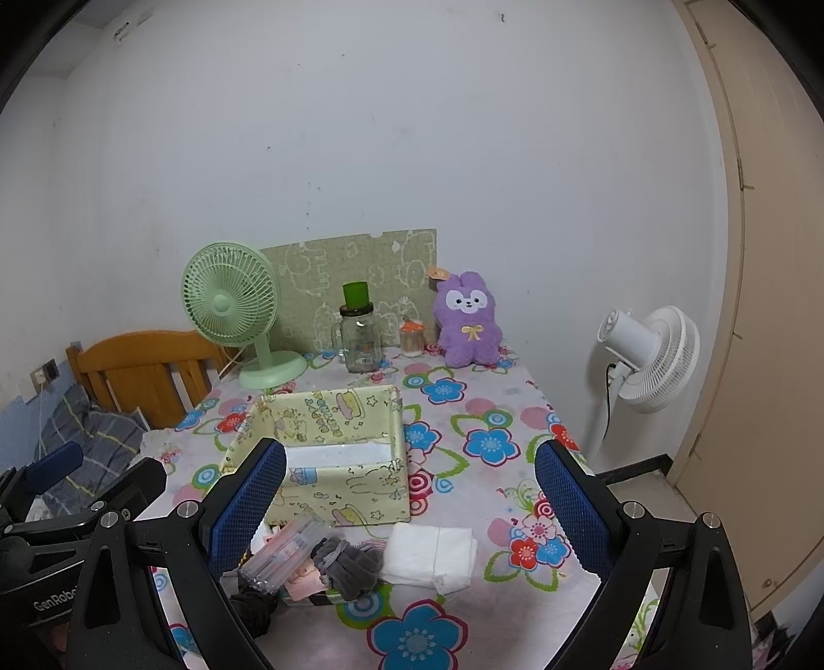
To centre the green desk fan in a zoomed-in view, which direction should the image itself be dragged, left or right?
Answer:
right
Moving from the purple plush rabbit to the green desk fan, does the horizontal pixel coordinate increase?
Answer:
no
